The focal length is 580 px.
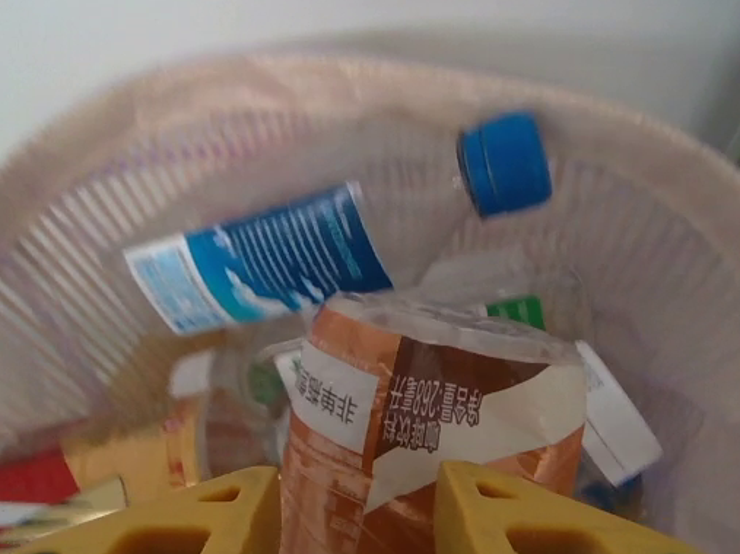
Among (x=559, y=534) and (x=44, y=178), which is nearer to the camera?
(x=559, y=534)

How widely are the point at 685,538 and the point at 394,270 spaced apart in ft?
0.34

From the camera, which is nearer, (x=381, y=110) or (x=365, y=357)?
(x=365, y=357)

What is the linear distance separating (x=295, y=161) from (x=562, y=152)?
4.04 inches

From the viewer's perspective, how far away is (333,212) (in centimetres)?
17.4

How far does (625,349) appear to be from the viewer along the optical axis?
7.61 inches

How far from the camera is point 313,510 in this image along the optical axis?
0.11 m

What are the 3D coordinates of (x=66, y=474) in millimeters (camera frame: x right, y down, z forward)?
(-89, 58, 164)

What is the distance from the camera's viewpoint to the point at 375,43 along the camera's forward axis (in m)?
0.33

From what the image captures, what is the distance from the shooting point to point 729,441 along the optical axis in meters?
0.14

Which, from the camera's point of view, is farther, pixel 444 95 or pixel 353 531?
pixel 444 95

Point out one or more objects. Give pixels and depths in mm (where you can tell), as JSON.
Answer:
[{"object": "blue cap", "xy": [504, 164], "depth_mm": 172}, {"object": "blue label", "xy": [263, 258], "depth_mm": 185}, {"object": "bin", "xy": [24, 303], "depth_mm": 209}, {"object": "brown-labelled bottle", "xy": [418, 433], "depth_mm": 106}, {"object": "red-and-yellow label", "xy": [3, 484]}]

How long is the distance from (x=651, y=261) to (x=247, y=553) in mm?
151

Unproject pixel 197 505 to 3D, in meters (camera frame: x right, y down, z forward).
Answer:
(-0.023, 0.030, 0.075)

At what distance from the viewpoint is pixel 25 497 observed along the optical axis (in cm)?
16.5

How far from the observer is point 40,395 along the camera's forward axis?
222 mm

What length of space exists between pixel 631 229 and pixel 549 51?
0.20 metres

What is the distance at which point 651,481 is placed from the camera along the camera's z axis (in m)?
0.16
